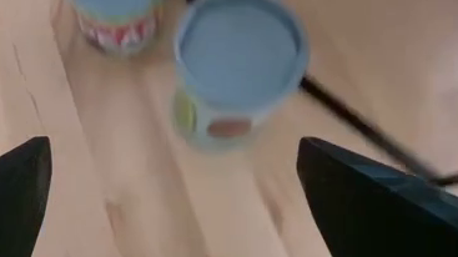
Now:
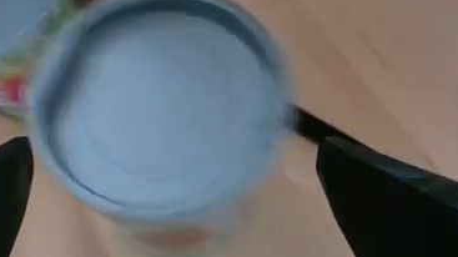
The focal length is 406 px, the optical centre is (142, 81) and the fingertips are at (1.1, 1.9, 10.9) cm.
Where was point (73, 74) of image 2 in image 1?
[191, 33]
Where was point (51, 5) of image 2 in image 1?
out of view
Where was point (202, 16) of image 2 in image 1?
[266, 10]
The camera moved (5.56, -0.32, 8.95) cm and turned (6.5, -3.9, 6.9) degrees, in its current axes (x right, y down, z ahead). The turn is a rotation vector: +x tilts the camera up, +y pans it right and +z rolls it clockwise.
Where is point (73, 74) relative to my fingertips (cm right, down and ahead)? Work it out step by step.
Same point in image 1: (191, 33)
Lens distortion: small
With the camera's turn undone = (191, 33) rotated by (-6.5, 3.9, -6.9) degrees = (215, 72)
Shift in x = 215 − 73 = 142 px
Pixels from centre = 215 − 142 = 73 px
Depth = (focal length × move right − pixels from centre × move ahead) ÷ shift = (406 × 5.56 − 73 × 8.95) ÷ 142 = (2257.36 − 653.35) ÷ 142 = 1604.01 ÷ 142 = 11.3 cm
Right of the camera = (x − centre x) × depth ÷ focal length = (73 − 142) × 11.3 ÷ 406 = -1.9 cm
Down from the camera = (y − centre y) × depth ÷ focal length = (74 − 81) × 11.3 ÷ 406 = -0.2 cm
Offset = (right, down, depth) − fingertips = (-1.9, -0.2, 11.3) − (1.1, 1.9, 10.9) = (-3.0, -2.1, 0.4) cm
Would the fingertips close on that exact spot? maybe
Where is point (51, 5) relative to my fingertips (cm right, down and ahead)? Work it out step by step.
Same point in image 1: out of view, so can't triangulate
Depth ≈ 15.7 cm
Right of the camera = (x − centre x) × depth ÷ focal length = (51 − 142) × 15.7 ÷ 406 = -3.5 cm
Down from the camera = (y − centre y) × depth ÷ focal length = (5 − 81) × 15.7 ÷ 406 = -2.9 cm
Offset = (right, down, depth) − fingertips = (-3.5, -2.9, 15.7) − (1.1, 1.9, 10.9) = (-4.6, -4.8, 4.8) cm
Would the fingertips close on that exact spot? no
